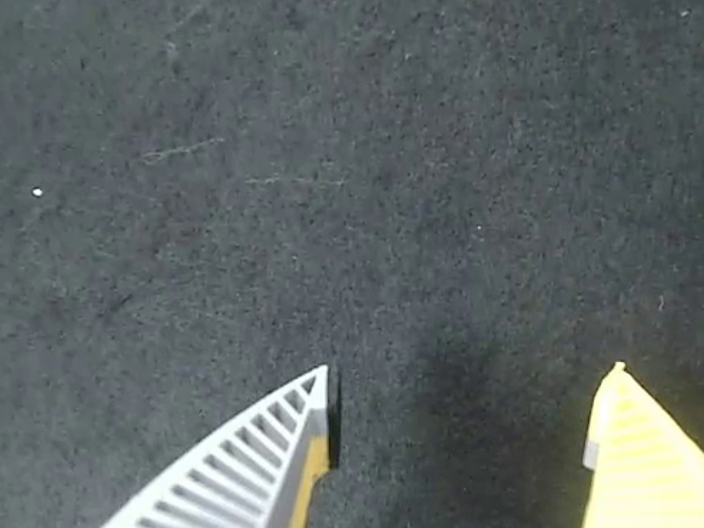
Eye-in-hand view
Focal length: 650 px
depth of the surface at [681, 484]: 90 millimeters
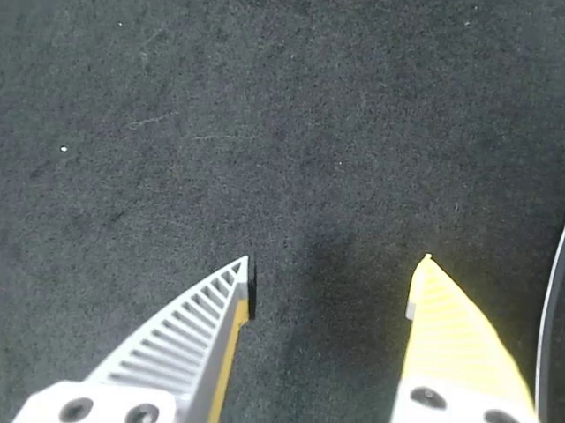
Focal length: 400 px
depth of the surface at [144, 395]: 72 millimeters
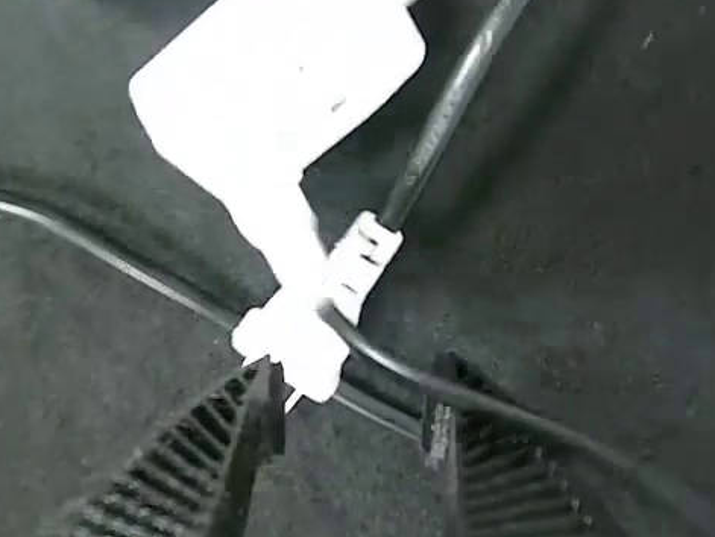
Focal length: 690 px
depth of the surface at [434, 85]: 138 millimeters
